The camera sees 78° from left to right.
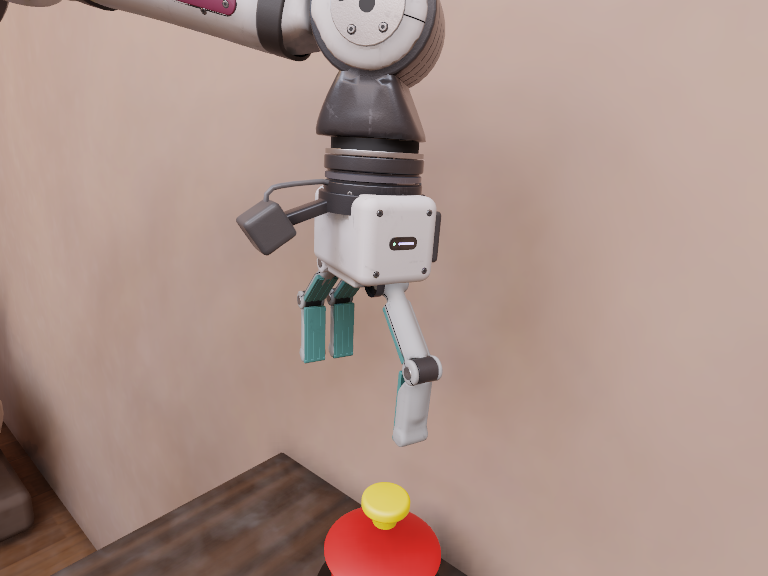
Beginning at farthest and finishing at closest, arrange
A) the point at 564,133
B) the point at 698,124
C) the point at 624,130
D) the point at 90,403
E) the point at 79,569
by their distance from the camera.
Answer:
the point at 90,403, the point at 79,569, the point at 564,133, the point at 624,130, the point at 698,124

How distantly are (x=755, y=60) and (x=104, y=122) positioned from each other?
0.992 meters

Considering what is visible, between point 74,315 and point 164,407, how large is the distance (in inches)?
18.52

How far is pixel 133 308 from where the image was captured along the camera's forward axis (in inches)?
37.77

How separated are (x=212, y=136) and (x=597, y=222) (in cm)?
54.4

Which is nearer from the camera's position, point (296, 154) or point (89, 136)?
point (296, 154)

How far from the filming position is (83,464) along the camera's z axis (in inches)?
54.28

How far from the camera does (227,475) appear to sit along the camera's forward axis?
2.692 feet

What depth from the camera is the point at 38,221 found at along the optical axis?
1.267m

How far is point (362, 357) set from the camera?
0.556 meters

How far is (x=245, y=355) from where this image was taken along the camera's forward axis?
71.9 centimetres

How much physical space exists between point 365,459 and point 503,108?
42.6 cm

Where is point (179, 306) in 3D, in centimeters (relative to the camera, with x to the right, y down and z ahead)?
(-36.0, 3.3, 83.0)

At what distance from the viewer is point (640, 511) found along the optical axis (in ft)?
1.247

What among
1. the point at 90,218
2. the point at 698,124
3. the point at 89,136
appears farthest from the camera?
the point at 90,218

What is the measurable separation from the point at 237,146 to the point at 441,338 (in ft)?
1.287

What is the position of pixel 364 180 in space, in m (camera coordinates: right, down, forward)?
(-0.011, -0.063, 0.276)

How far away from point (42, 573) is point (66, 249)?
3.140 ft

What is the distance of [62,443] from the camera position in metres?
1.490

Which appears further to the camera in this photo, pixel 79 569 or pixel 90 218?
pixel 90 218

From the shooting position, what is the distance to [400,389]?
27.8 centimetres

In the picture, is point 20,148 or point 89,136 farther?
point 20,148

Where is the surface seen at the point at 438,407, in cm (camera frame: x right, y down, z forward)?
(5.7, 12.6, 49.5)
